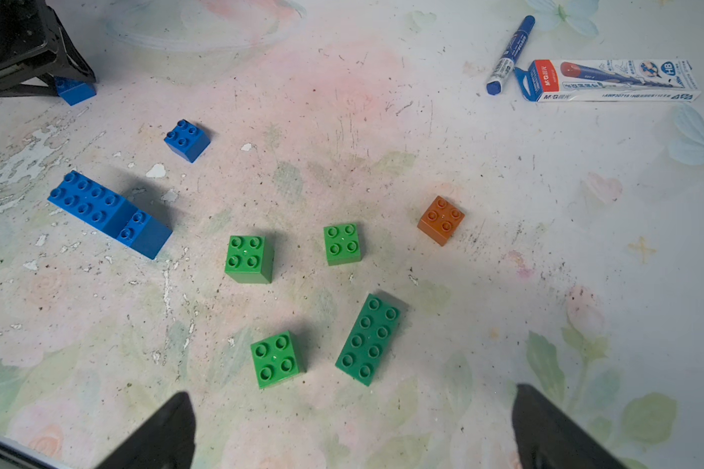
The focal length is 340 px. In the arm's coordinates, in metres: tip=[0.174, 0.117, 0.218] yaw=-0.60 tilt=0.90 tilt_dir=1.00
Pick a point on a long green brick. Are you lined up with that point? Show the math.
Long green brick: pixel (365, 347)
Spot straight below the gripper: (355, 385)
Error right in the picture ≈ 0.009 m
Error up in the picture ≈ 0.026 m
Picture right, in the arm's axes = (cos(yaw), sin(yaw)) = (cos(-0.60), sin(-0.60)) = (0.825, -0.565)
Picture up, in the arm's axes = (-sin(yaw), cos(yaw)) = (0.565, 0.825)
Move = error right · picture right + error up · picture up = 0.009 · (0.825, -0.565) + 0.026 · (0.565, 0.825) = (0.022, 0.016) m
Goal = tip + move = (0.174, 0.117) + (0.022, 0.016) = (0.196, 0.133) m
Distance to move = √(0.022² + 0.016²) = 0.027 m
Lined up (within 0.02 m)? 0.027 ≥ 0.02, so no
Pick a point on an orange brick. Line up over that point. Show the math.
Orange brick: pixel (441, 219)
Spot straight below the gripper: (355, 385)
Error right in the picture ≈ 0.083 m
Error up in the picture ≈ 0.133 m
Picture right, in the arm's axes = (cos(yaw), sin(yaw)) = (cos(-0.60), sin(-0.60)) = (0.825, -0.565)
Picture up, in the arm's axes = (-sin(yaw), cos(yaw)) = (0.565, 0.825)
Move = error right · picture right + error up · picture up = 0.083 · (0.825, -0.565) + 0.133 · (0.565, 0.825) = (0.144, 0.063) m
Goal = tip + move = (0.174, 0.117) + (0.144, 0.063) = (0.318, 0.180) m
Distance to move = √(0.144² + 0.063²) = 0.157 m
Already lined up (within 0.02 m)? 0.157 ≥ 0.02, so no
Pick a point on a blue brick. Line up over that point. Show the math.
Blue brick: pixel (186, 138)
Spot straight below the gripper: (355, 385)
Error right in the picture ≈ -0.181 m
Error up in the picture ≈ 0.222 m
Picture right, in the arm's axes = (cos(yaw), sin(yaw)) = (cos(-0.60), sin(-0.60)) = (0.825, -0.565)
Picture up, in the arm's axes = (-sin(yaw), cos(yaw)) = (0.565, 0.825)
Move = error right · picture right + error up · picture up = -0.181 · (0.825, -0.565) + 0.222 · (0.565, 0.825) = (-0.024, 0.285) m
Goal = tip + move = (0.174, 0.117) + (-0.024, 0.285) = (0.150, 0.402) m
Distance to move = √((-0.024)² + 0.285²) = 0.286 m
Already lined up (within 0.02 m)? 0.286 ≥ 0.02, so no
